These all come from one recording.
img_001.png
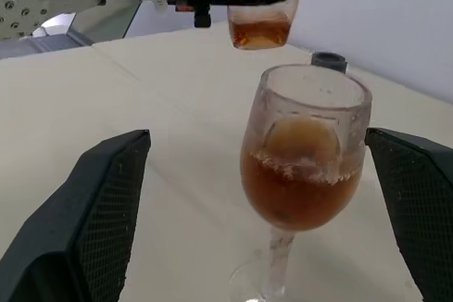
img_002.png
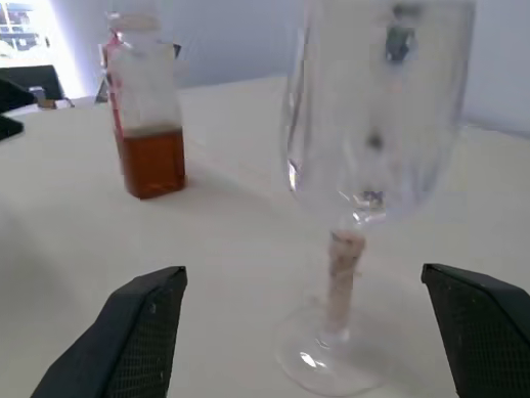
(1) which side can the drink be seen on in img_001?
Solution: right
